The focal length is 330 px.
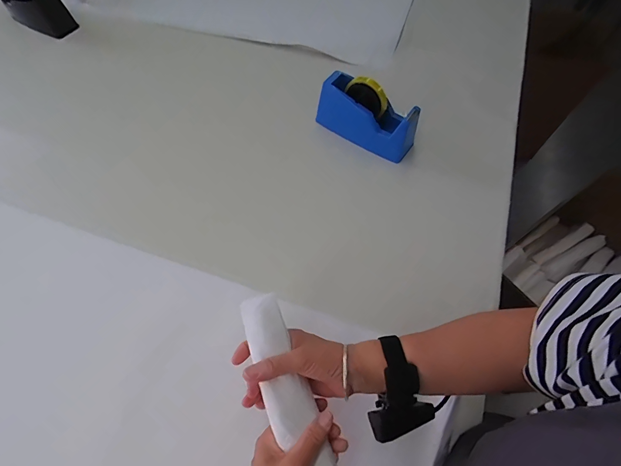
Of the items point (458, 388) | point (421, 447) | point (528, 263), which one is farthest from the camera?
point (528, 263)

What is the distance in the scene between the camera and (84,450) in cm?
62.3

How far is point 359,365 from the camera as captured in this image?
0.360m

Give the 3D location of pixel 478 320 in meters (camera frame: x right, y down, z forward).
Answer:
(0.190, 0.099, 0.368)

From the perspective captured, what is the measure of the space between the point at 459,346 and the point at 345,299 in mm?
522

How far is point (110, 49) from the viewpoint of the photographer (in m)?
0.766

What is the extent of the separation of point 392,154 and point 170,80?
0.595m

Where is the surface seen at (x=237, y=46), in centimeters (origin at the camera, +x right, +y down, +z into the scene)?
(-18.4, -46.7, 81.7)

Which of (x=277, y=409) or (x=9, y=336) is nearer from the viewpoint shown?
(x=277, y=409)

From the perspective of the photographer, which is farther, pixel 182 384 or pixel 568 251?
pixel 568 251

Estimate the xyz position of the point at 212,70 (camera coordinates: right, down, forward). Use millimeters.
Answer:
(-250, -414, 830)

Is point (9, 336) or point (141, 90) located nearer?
point (9, 336)

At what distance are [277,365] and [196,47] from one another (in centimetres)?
80.0

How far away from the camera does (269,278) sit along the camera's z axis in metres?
0.888

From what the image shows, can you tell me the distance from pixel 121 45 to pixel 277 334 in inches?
31.30

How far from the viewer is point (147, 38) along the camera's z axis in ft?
2.537

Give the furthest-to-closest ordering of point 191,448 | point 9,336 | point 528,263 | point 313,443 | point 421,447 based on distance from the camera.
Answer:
point 528,263 → point 191,448 → point 9,336 → point 421,447 → point 313,443

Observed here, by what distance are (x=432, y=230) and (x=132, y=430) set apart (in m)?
0.782

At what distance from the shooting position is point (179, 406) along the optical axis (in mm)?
766

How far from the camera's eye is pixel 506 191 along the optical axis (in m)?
0.640

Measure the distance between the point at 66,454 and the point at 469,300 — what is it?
34.55 inches

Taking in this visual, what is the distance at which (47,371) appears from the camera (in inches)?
25.95

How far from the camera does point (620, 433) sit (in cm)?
18.7
